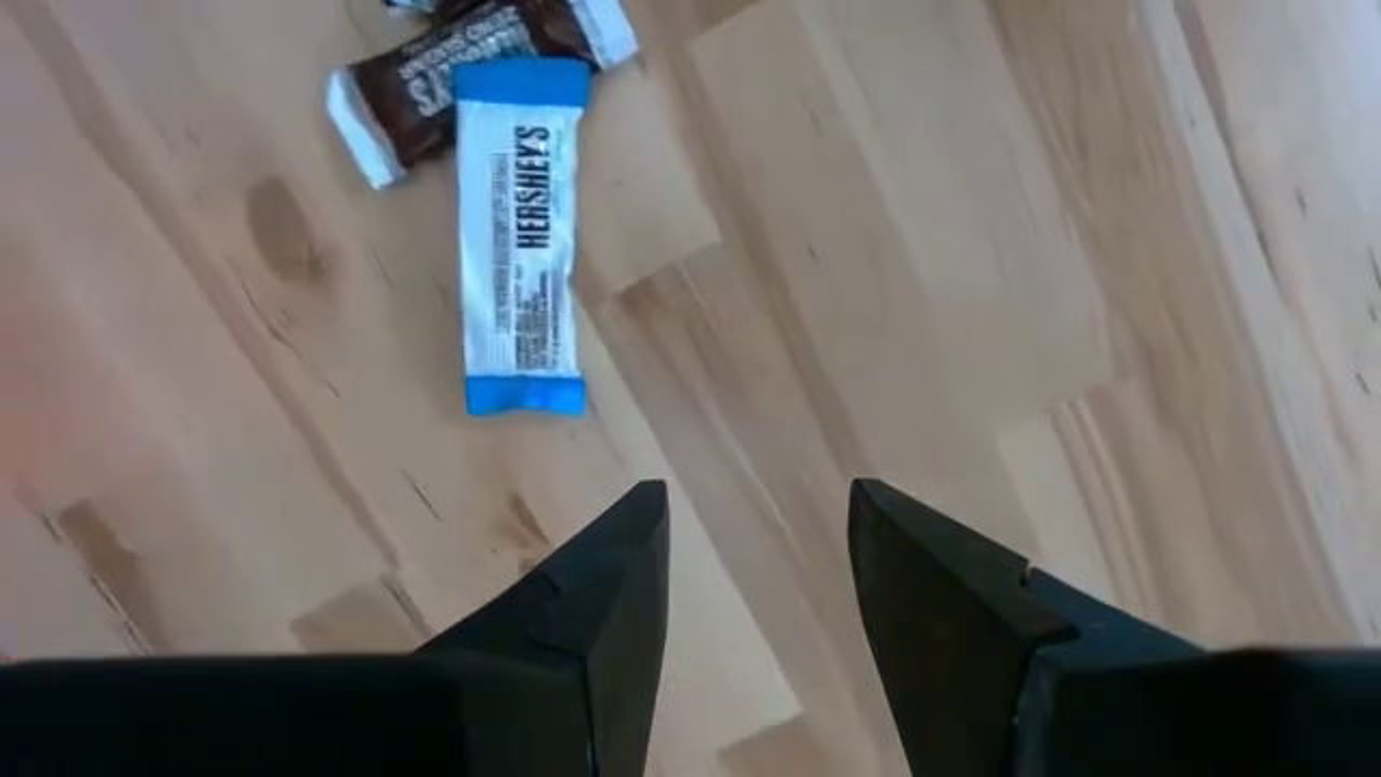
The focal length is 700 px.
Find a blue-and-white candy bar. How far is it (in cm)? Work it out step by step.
Pixel: (518, 227)
Opposite edges: (522, 59), (522, 411)
Size in pixels = 411 − 59 = 352 px
Real size ≈ 9.1 cm
Distance from the camera = focal length × real size ÷ size in pixels = 700 × 9.1 ÷ 352 = 18.1 cm
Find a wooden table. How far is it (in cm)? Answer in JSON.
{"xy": [974, 281], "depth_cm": 19.7}
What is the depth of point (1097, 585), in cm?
21.4
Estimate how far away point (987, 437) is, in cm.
20.5
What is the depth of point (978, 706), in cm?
6.7
